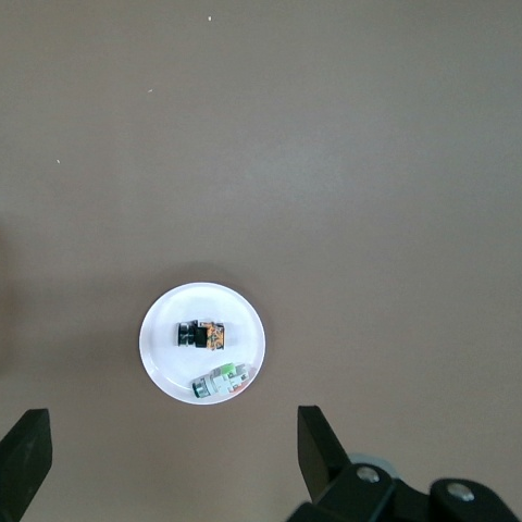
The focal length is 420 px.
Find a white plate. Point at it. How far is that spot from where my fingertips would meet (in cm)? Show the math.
Where the fingertips would meet: at (173, 416), depth ≈ 16.4 cm
White plate: at (173, 364), depth ≈ 63.3 cm
Ahead = object depth - fingertip depth = 63.3 - 16.4 = 46.9 cm
Right of the fingertips ≈ -3.1 cm
Down from the fingertips ≈ 9.4 cm
Total distance = sqrt(ahead^2 + right^2 + down^2) = sqrt(46.9^2 + (-3.1)^2 + 9.4^2) = 47.9 cm
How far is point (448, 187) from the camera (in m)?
0.597
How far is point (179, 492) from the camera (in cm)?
65.8
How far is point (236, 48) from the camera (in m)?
0.586
